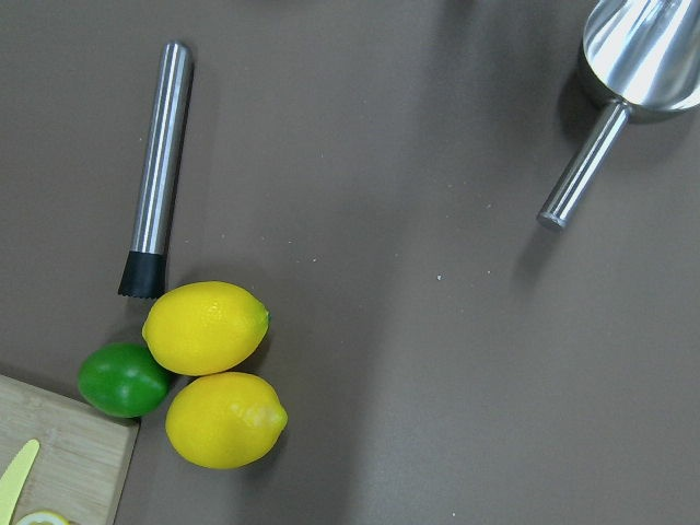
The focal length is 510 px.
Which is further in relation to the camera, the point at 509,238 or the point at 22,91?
the point at 22,91

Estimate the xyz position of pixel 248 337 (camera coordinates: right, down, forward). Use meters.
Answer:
(-0.072, 0.054, 0.356)

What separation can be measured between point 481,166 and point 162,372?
284 millimetres

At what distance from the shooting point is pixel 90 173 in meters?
0.424

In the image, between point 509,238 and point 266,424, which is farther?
point 509,238

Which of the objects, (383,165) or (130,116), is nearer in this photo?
(383,165)

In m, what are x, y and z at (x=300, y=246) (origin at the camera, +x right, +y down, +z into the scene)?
(-0.040, -0.011, 0.398)

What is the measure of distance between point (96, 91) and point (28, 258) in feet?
0.502

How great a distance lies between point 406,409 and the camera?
0.381m

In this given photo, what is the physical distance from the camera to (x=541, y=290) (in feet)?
1.227

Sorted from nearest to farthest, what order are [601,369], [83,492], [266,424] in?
[266,424] < [601,369] < [83,492]

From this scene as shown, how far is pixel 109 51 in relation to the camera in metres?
0.428

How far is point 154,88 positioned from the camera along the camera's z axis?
42.1 centimetres

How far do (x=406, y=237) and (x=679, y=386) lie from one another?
22.2 cm

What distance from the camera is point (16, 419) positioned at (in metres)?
0.403

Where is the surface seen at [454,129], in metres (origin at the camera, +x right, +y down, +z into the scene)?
(0.079, -0.101, 0.389)

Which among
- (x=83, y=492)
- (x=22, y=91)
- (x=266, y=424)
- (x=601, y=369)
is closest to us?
(x=266, y=424)

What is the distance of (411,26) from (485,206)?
153 mm

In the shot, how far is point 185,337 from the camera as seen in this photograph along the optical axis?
345mm

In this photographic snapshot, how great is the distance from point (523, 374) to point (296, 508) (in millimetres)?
199

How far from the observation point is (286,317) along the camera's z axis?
396 mm

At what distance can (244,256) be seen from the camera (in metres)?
0.404

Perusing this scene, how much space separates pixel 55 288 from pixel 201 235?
135mm
